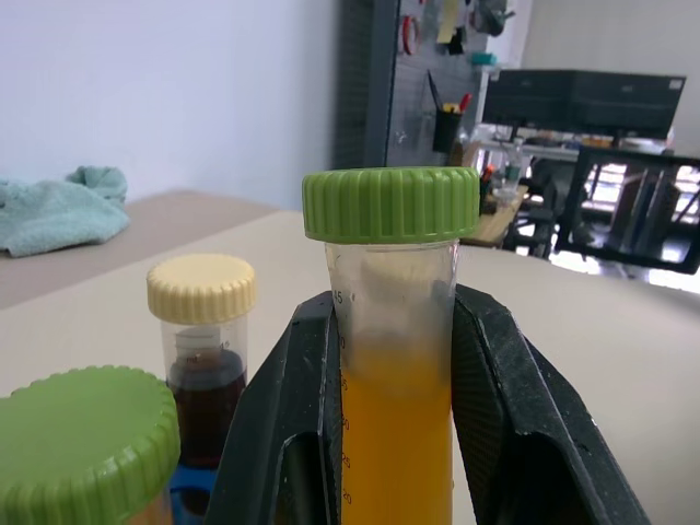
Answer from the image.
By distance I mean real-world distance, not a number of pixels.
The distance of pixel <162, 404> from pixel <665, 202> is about 1456 mm.
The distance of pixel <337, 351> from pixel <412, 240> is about 26 mm.
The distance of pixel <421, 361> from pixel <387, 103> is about 1033 mm.
